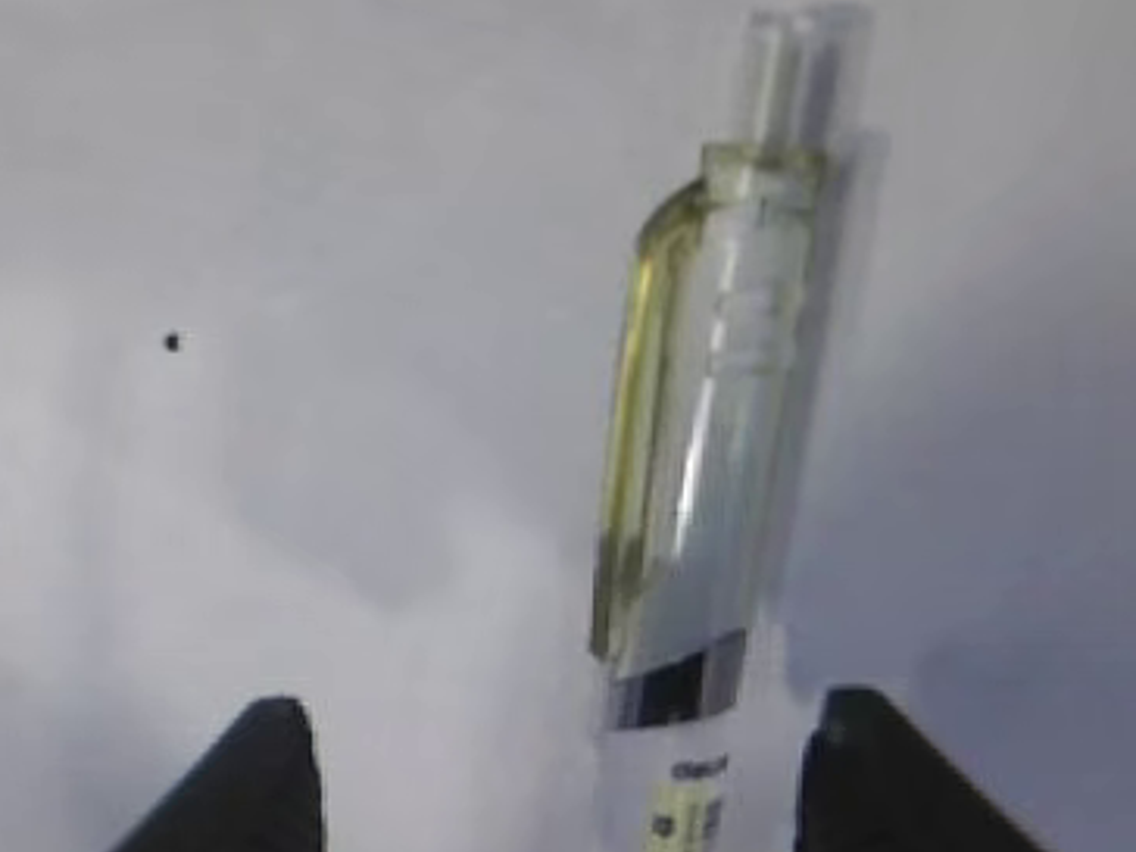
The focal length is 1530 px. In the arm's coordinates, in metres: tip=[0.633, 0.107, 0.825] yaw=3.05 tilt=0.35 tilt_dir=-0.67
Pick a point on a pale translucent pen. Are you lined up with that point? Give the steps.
Pale translucent pen: at (706, 379)
Spot straight below the gripper: (605, 646)
Gap right in the picture ≈ 0.008 m
Gap up in the picture ≈ 0.025 m
Picture right, in the arm's axes = (cos(yaw), sin(yaw)) = (cos(3.05), sin(3.05)) = (-0.996, 0.091)
Picture up, in the arm's axes = (-sin(yaw), cos(yaw)) = (-0.091, -0.996)
Move = gap right × picture right + gap up × picture up = 0.008 × (-0.996, 0.091) + 0.025 × (-0.091, -0.996) = (-0.010, -0.024) m
Goal = tip + move = (0.633, 0.107) + (-0.010, -0.024) = (0.623, 0.083) m
Length of the move = √((-0.010)² + (-0.024)²) = 0.026 m
Lined up (within 0.02 m)? 0.026 ≥ 0.02, so no
